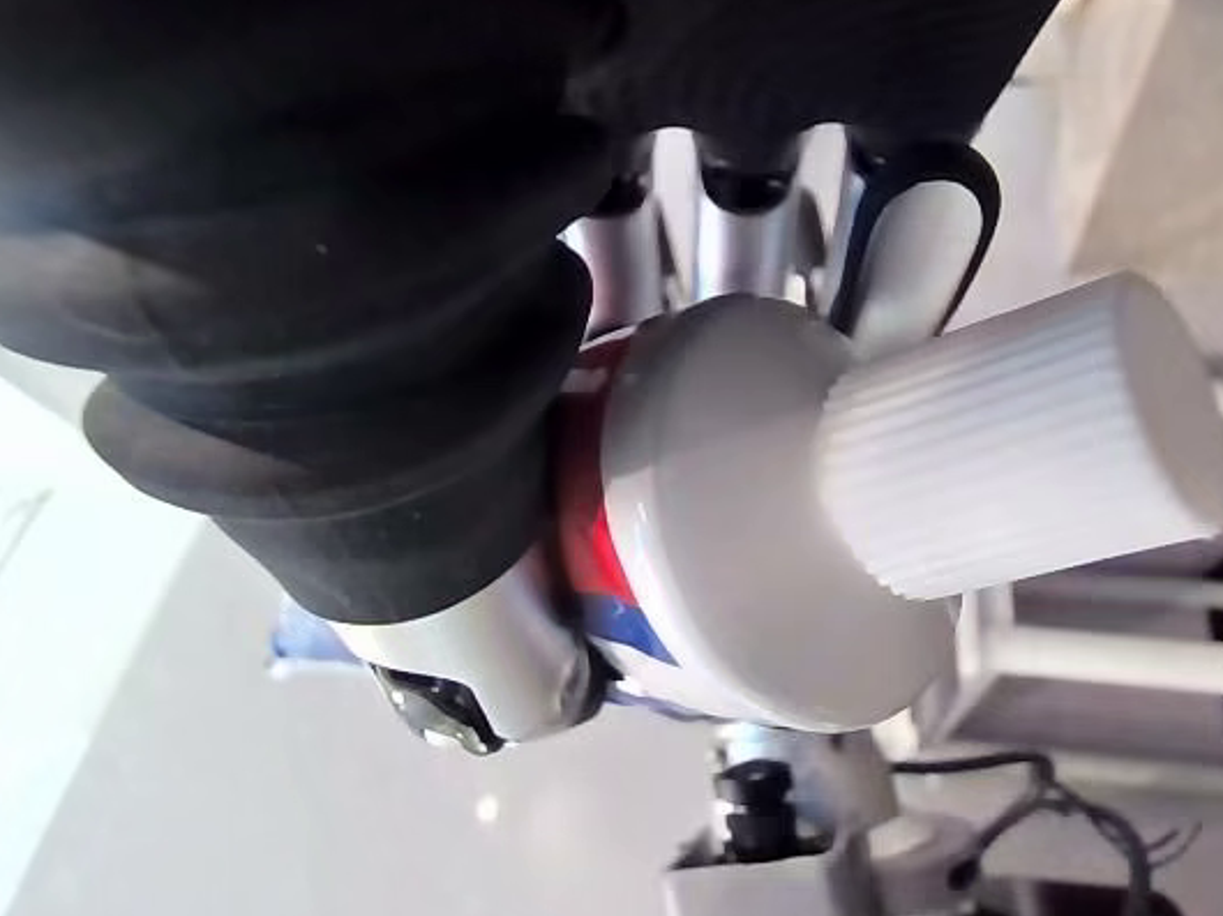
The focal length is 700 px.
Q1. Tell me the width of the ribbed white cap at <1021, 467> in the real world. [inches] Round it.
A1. approximately 1 in

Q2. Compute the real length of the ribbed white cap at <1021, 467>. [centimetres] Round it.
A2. approximately 4 cm

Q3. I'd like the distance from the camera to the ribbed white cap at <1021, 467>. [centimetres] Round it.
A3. approximately 7 cm

